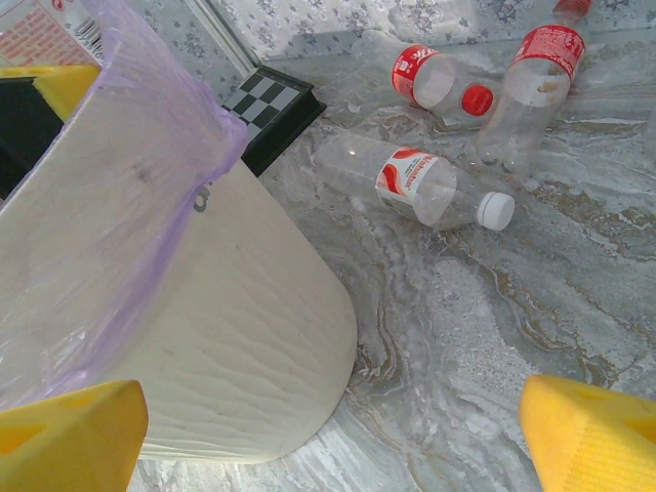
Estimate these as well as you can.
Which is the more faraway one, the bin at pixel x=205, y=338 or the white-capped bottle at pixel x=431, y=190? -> the white-capped bottle
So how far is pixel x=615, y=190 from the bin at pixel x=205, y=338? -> 0.350 meters
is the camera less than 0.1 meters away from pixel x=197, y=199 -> no
